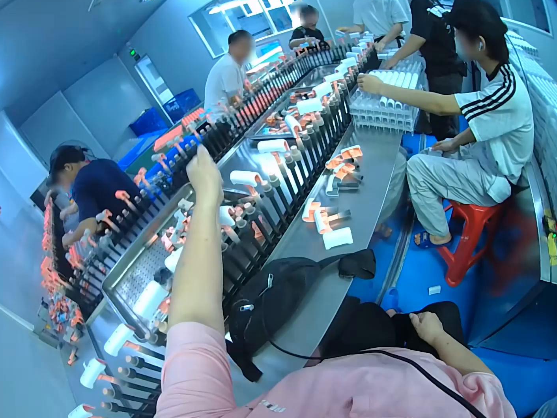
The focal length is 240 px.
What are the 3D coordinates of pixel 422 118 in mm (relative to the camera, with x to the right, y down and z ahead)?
(1224, -731, 1650)

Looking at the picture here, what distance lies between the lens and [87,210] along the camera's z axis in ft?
3.141

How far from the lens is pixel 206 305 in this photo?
0.322m

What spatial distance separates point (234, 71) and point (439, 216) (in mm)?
1662

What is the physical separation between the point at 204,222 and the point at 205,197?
4.5 centimetres

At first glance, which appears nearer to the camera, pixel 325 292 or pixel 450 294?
pixel 325 292

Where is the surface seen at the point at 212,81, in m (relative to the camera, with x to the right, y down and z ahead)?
(-0.468, -0.973, 1.603)

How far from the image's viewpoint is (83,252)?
111.5 cm

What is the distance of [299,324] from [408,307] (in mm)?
868

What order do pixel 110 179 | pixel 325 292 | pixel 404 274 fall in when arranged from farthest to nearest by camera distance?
pixel 404 274 > pixel 110 179 > pixel 325 292

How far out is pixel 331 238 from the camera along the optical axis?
2.069 feet

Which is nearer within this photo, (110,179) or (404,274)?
(110,179)

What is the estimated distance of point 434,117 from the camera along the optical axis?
1230 millimetres

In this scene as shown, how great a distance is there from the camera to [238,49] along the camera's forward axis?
1590 mm

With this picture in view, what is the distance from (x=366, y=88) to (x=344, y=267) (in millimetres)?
694

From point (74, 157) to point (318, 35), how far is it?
2.493m

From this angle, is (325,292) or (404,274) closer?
(325,292)

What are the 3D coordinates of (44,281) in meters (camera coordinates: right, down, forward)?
(-0.977, 0.319, 0.628)

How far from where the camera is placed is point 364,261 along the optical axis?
569 mm

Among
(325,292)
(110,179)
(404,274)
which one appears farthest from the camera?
(404,274)

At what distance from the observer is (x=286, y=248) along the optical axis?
0.691 m

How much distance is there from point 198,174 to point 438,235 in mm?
1185

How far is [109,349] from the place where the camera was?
32.6 cm
